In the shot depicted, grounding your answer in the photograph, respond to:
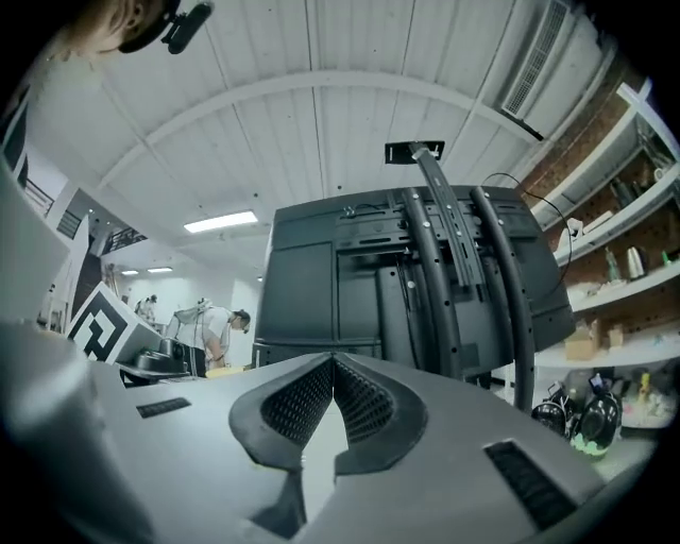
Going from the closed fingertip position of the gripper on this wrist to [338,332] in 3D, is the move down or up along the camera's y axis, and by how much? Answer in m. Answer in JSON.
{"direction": "down", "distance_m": 0.112}

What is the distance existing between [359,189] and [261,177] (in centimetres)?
132.6

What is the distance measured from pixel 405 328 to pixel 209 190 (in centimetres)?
281.4

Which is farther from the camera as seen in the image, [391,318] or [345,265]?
[345,265]

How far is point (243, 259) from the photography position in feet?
12.310

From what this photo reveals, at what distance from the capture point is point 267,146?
141.8 centimetres

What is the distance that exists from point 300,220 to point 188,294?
527.3 centimetres

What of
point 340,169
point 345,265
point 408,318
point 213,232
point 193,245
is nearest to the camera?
point 408,318

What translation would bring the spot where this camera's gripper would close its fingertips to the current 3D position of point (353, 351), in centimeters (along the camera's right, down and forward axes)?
(5.2, 15.1, 28.4)

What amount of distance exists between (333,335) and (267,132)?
6.360 feet

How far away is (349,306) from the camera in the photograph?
45.3 centimetres

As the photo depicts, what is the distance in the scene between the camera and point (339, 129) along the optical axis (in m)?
1.305

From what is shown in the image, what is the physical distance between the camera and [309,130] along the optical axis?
4.284 ft

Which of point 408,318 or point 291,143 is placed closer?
point 408,318

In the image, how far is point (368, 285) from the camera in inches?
18.33

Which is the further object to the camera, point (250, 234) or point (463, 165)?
point (250, 234)

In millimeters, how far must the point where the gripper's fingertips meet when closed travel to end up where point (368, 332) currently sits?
340

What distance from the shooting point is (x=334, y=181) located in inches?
77.07

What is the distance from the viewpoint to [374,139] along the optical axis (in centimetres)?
140.2

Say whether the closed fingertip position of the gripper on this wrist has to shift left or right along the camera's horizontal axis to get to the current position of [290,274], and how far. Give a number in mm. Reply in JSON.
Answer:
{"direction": "left", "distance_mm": 147}

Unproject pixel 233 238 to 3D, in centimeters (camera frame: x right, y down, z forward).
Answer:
(-197.6, -64.9, 278.8)

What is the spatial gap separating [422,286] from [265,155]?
6.756 feet

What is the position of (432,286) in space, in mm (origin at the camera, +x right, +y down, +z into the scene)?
(204, 30, 309)

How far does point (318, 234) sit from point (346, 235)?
169mm

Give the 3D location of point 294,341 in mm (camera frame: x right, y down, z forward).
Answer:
(-119, 203, 444)

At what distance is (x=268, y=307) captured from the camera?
51.9 cm

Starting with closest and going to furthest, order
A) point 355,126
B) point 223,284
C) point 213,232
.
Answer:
1. point 355,126
2. point 213,232
3. point 223,284
